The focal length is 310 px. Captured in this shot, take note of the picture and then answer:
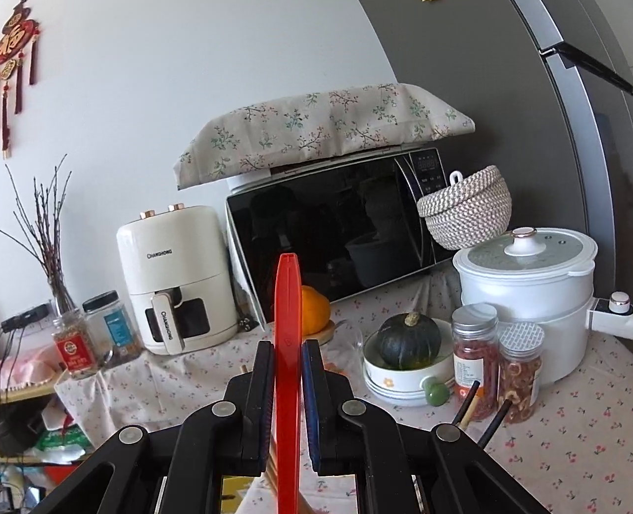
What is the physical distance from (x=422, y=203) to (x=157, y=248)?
49.0cm

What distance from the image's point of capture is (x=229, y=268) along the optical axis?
0.646 m

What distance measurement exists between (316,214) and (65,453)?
858mm

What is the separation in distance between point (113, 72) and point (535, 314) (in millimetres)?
1165

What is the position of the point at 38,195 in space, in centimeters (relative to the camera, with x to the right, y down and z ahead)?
(-82.5, -20.4, 61.8)

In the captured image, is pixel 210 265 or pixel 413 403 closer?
pixel 413 403

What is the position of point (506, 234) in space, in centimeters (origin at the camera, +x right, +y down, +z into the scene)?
(33.9, -4.3, 46.8)

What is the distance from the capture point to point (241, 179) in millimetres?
504

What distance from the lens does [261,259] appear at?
527 millimetres

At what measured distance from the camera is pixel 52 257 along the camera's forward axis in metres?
0.623

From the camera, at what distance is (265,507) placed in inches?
10.38

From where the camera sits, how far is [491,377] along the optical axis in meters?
0.305

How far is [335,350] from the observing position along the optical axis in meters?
0.442

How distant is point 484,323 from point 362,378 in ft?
0.789

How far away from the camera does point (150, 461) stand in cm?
5.6

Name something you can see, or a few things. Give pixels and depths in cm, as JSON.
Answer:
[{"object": "microwave", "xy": [337, 241], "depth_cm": 56.6}, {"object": "red spoon", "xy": [288, 399], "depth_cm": 10.4}]

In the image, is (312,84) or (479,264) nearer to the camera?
(479,264)
